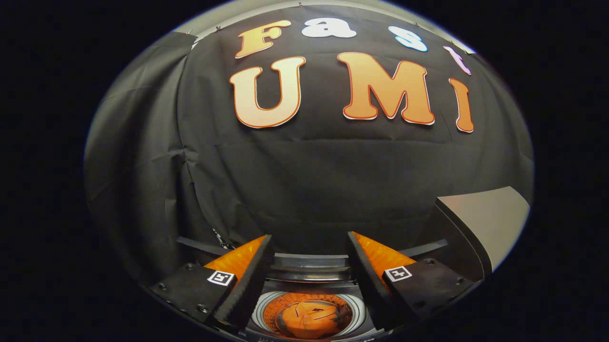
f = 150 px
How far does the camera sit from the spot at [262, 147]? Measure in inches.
23.1 inches
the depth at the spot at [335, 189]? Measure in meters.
0.598 meters
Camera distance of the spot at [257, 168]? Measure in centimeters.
62.7 centimeters
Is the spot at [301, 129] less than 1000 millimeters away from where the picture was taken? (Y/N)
Y
